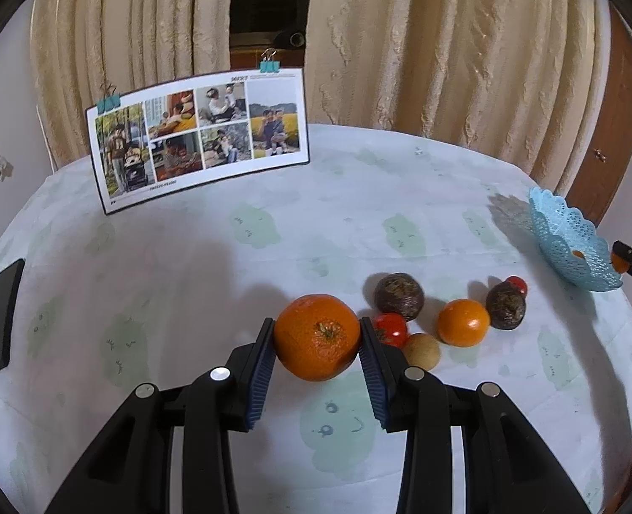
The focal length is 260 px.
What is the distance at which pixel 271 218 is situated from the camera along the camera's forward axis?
0.260 metres

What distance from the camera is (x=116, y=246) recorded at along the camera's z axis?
0.707 ft

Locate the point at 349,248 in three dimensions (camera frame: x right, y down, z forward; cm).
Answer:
(3.1, -0.7, 23.7)

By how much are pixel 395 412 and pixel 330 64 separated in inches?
27.38

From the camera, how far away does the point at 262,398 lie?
7.9 cm

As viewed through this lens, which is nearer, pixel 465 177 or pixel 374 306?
pixel 374 306

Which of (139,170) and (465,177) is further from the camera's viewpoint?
(465,177)

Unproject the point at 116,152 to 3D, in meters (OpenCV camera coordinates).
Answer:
(-0.242, -0.127, 0.225)

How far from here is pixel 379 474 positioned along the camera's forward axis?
0.107 m

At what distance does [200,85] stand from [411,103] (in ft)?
1.898

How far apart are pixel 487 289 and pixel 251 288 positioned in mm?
220

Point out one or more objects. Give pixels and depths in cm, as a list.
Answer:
- tablecloth (236, 275): 20.4 cm
- red tomato (390, 329): 15.7 cm
- photo card (198, 138): 27.2 cm
- mandarin orange (317, 337): 9.7 cm
- dark passion fruit (399, 296): 17.8 cm
- tan round fruit (422, 351): 14.8 cm

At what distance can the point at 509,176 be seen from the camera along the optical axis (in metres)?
0.451

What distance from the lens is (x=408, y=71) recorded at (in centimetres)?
55.1

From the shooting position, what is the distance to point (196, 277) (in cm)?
19.9

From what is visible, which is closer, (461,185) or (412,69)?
(461,185)

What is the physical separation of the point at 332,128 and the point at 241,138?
182mm

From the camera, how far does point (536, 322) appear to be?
185 mm
